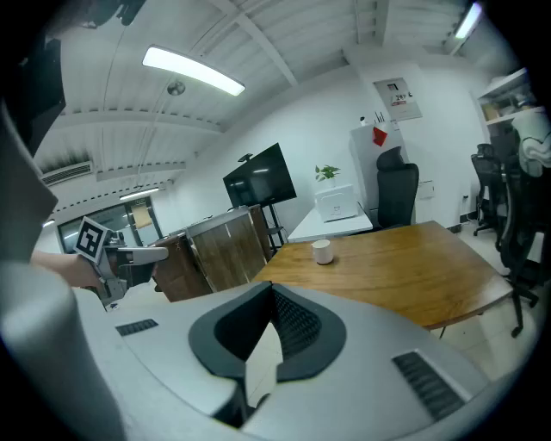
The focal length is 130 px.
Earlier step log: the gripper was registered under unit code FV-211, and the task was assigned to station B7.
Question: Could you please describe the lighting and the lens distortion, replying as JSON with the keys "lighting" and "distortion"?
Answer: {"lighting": "bright indoor light with ceiling lamps switched on", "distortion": "strong fisheye curvature with dark corners"}

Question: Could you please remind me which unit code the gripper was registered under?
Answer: The gripper was registered under unit code FV-211.

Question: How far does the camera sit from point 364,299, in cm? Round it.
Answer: Roughly 31 cm.

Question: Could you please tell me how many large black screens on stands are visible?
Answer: One screen

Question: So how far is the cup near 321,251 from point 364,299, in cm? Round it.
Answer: ~27 cm

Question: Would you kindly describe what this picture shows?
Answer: A wide-angle view over a gripper shows an office with a wooden table holding a white cup, along with dark chairs, a black screen on a stand and white walls.

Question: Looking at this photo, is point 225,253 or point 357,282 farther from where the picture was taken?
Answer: I'd go with point 225,253.

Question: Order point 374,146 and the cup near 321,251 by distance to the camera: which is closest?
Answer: It looks like the cup near 321,251 is nearer.

